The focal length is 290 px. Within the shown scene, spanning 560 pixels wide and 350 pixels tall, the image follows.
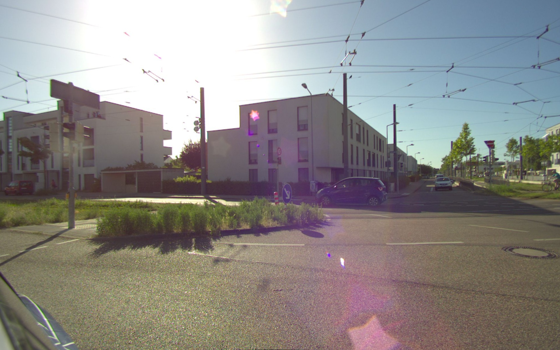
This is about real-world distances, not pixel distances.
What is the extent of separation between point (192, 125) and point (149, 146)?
24427 mm

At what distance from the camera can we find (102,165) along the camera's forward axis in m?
40.8

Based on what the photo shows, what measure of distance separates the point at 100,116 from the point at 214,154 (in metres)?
21.8

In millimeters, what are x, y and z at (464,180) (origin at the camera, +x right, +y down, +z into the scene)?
(24409, 756, 37633)

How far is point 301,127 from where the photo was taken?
32.4 meters

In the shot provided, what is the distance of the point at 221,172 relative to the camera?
3153 centimetres

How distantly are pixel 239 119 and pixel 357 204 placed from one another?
1941 centimetres

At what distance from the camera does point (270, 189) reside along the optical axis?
2487 cm

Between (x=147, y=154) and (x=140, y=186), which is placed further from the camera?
(x=147, y=154)

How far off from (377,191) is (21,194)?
40484 mm

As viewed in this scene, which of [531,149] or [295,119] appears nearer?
[295,119]

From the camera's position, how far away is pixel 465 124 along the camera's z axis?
4495 centimetres

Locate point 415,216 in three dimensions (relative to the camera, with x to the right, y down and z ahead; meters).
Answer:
(5.28, 1.57, 10.97)

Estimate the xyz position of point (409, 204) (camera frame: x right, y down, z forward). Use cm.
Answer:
(761, 165, 1653)

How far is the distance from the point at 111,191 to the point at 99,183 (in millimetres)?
2088

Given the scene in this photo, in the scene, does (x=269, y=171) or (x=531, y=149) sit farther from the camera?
(x=531, y=149)

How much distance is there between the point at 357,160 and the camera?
37071mm

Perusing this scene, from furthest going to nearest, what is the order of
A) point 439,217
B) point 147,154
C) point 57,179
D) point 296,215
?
point 147,154 → point 57,179 → point 439,217 → point 296,215

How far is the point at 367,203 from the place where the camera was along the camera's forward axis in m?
14.2

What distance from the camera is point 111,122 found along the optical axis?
42.2 meters

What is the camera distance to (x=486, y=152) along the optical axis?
85.5 feet

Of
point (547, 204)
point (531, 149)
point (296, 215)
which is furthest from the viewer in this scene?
point (531, 149)

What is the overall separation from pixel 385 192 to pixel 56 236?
1265 cm
